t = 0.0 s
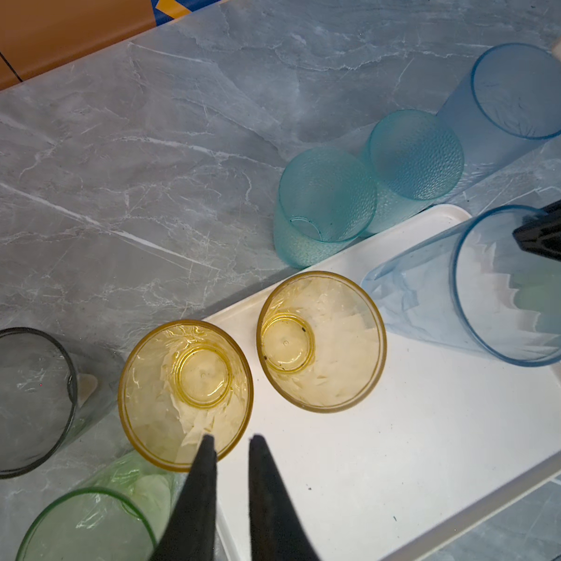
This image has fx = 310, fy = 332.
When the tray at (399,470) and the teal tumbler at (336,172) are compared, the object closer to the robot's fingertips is the teal tumbler.
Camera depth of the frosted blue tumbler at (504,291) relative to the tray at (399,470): closer.
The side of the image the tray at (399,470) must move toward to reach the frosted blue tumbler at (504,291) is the right.
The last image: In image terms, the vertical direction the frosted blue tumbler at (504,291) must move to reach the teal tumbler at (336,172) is up.
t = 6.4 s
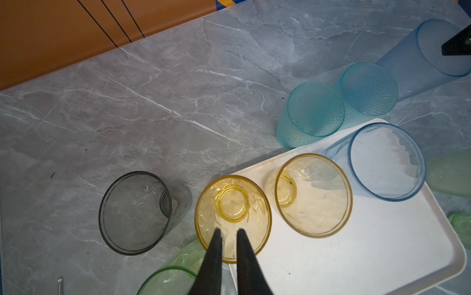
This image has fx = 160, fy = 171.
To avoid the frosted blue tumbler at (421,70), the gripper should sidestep left.
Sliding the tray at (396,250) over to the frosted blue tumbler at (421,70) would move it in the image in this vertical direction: up.
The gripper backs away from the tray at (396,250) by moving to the left.
